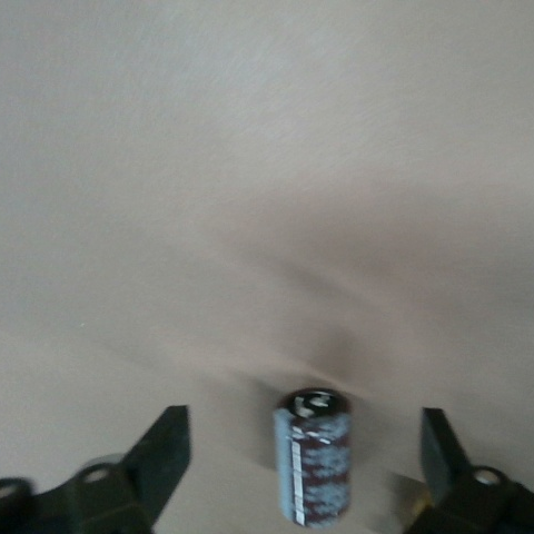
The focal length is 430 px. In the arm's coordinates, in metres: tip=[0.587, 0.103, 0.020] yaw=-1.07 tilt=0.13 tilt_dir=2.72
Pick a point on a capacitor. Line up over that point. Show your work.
Capacitor: at (312, 417)
Spot straight below the gripper: (304, 433)
Gap right in the picture ≈ 0.002 m
Gap up in the picture ≈ 0.005 m
Picture right, in the arm's axes = (cos(yaw), sin(yaw)) = (cos(-1.07), sin(-1.07)) = (0.480, -0.877)
Picture up, in the arm's axes = (-sin(yaw), cos(yaw)) = (0.877, 0.480)
Move = gap right * picture right + gap up * picture up = 0.002 * (0.480, -0.877) + 0.005 * (0.877, 0.480) = (0.005, 0.001) m
Goal = tip + move = (0.587, 0.103) + (0.005, 0.001) = (0.592, 0.104) m
Length of the move = sqrt(0.005^2 + 0.001^2) = 0.005 m
Lined up to begin with (within 0.02 m)? 0.005 < 0.02, so yes
